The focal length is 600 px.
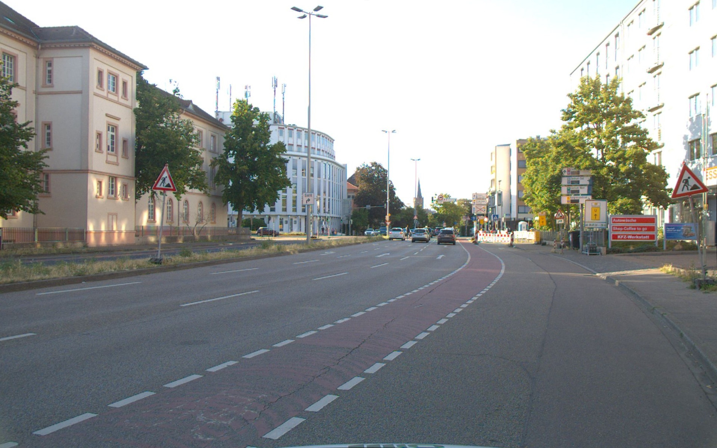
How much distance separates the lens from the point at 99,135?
40.6 m

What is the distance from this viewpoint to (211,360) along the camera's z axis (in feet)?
22.0

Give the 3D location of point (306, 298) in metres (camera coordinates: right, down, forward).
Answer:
(-1.17, 1.53, 12.32)

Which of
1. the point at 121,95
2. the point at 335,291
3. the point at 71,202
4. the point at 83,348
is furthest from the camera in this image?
the point at 121,95

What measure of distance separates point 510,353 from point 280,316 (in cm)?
406

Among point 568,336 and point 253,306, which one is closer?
point 568,336

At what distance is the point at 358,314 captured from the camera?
10384 millimetres

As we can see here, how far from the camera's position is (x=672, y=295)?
13183mm

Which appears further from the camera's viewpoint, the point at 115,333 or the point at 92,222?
the point at 92,222

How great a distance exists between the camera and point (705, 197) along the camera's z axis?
1626 centimetres

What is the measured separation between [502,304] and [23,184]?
101 feet

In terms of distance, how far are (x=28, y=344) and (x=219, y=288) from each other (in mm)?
6712

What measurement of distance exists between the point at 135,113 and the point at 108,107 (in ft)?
10.7

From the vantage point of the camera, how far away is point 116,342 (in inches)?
296

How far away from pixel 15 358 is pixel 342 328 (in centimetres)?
415

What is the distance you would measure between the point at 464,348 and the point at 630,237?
99.9ft

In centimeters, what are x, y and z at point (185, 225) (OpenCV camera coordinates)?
(-1857, 53, 6263)

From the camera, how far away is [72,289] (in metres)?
13.1

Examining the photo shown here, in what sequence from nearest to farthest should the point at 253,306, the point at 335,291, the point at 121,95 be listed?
the point at 253,306, the point at 335,291, the point at 121,95

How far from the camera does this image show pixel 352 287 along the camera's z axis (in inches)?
584

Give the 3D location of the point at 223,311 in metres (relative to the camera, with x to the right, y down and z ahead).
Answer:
(-2.42, 1.50, 10.37)

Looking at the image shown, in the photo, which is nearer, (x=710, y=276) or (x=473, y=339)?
(x=473, y=339)

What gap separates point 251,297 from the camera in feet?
40.7
